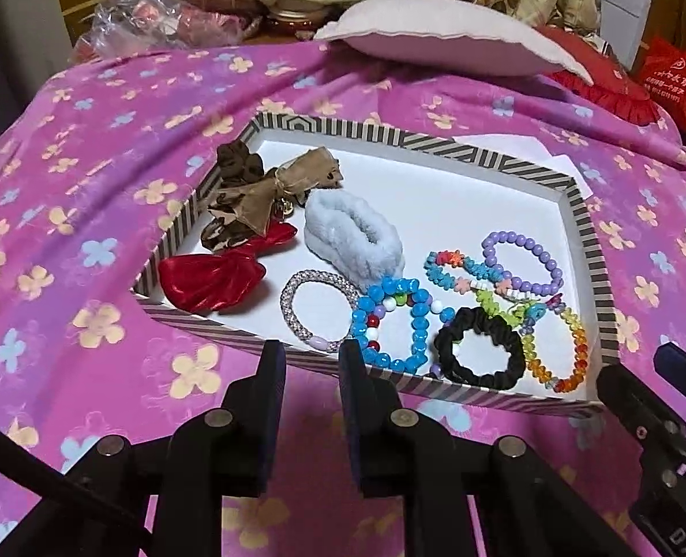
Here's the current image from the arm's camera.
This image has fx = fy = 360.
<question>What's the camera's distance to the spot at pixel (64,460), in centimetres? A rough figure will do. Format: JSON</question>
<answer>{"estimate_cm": 16}</answer>
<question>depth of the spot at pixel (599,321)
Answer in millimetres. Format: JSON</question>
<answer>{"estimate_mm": 218}</answer>
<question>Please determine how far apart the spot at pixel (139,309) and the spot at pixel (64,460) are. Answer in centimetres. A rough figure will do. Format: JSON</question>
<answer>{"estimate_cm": 13}</answer>
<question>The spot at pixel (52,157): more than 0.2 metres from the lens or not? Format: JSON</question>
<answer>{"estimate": true}</answer>
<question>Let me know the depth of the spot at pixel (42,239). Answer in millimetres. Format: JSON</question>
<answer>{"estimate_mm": 254}</answer>
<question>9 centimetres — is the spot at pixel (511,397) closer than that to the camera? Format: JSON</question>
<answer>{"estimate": false}</answer>
